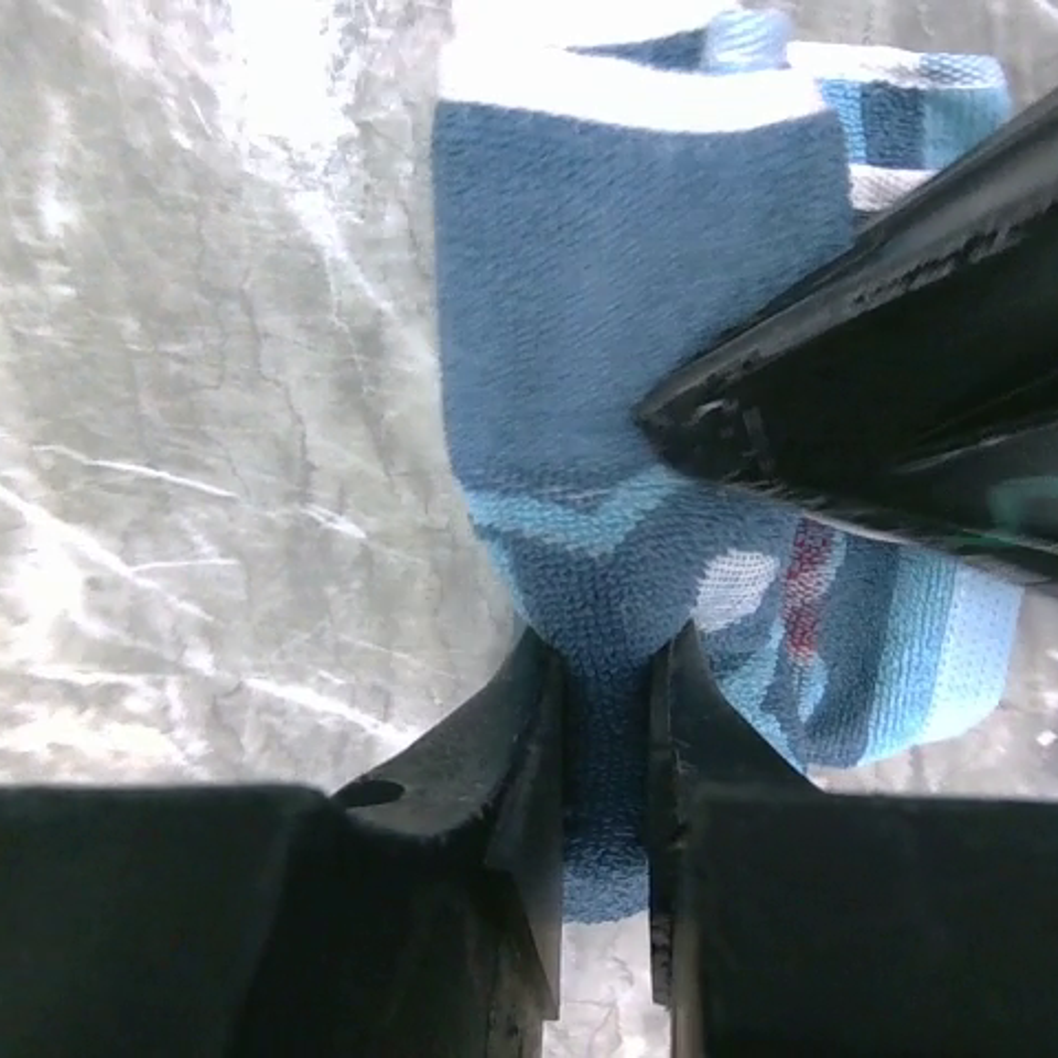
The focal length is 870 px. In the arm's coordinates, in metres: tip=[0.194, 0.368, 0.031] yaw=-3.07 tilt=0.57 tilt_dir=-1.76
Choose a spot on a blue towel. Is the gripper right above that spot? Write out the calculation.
Blue towel: at (635, 192)
Going straight down, the gripper lands at: (615, 631)
Error right in the picture ~ 0.002 m
Error up in the picture ~ 0.071 m
Picture right, in the arm's axes = (cos(yaw), sin(yaw)) = (cos(-3.07), sin(-3.07)) = (-0.997, -0.072)
Picture up, in the arm's axes = (-sin(yaw), cos(yaw)) = (0.072, -0.997)
Move = error right * picture right + error up * picture up = 0.002 * (-0.997, -0.072) + 0.071 * (0.072, -0.997) = (0.003, -0.071) m
New position = tip + move = (0.194, 0.368) + (0.003, -0.071) = (0.197, 0.297) m
Distance to move = sqrt(0.003**2 + (-0.071)**2) = 0.071 m
Lined up (within 0.02 m)? 0.071 >= 0.02, so no
